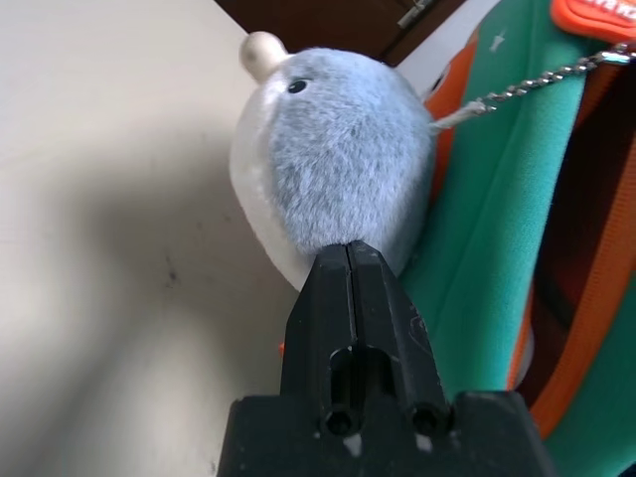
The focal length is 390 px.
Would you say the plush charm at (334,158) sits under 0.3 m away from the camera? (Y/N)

Y

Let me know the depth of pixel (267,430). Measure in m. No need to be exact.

0.06 m

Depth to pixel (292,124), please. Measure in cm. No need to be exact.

12 cm

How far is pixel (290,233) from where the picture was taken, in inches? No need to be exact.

5 in

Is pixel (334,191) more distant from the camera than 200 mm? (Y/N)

N

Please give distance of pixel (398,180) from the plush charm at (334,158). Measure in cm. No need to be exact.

2 cm

